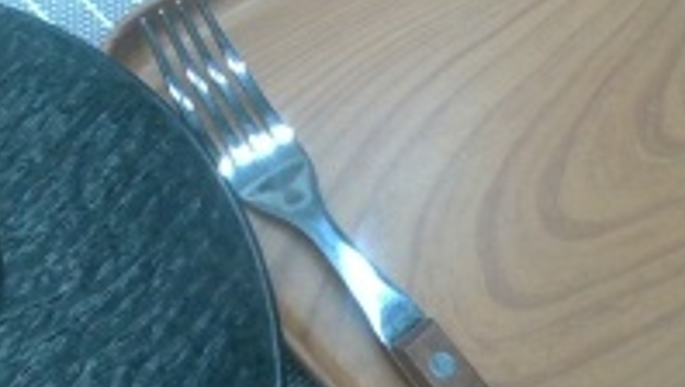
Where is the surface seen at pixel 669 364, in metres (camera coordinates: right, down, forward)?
(0.085, 0.045, 0.195)

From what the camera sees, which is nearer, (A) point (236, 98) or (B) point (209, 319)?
(B) point (209, 319)

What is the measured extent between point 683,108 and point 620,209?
0.146 ft

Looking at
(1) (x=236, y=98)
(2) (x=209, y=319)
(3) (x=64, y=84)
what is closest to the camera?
(2) (x=209, y=319)

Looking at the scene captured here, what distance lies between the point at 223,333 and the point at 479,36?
12.5 centimetres

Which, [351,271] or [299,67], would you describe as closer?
[351,271]

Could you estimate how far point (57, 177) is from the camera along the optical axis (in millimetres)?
180

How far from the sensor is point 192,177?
17.8cm

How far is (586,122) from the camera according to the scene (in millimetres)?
224

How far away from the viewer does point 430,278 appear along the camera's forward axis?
0.195 meters

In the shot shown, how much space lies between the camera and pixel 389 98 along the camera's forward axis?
21.8cm

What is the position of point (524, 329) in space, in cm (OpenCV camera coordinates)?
(4.6, 3.5, 19.3)

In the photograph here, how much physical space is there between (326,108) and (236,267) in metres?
0.063

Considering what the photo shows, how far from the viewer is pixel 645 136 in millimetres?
225

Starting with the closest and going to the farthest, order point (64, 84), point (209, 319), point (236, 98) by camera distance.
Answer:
point (209, 319) → point (64, 84) → point (236, 98)

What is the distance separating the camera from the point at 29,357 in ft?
0.532

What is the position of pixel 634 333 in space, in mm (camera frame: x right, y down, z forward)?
(76, 37, 197)

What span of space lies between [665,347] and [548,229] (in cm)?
4.3

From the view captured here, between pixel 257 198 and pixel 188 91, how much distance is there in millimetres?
38

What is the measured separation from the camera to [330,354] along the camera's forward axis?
0.596ft

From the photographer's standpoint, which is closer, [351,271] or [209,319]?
[209,319]

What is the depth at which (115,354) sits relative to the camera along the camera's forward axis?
0.535 ft
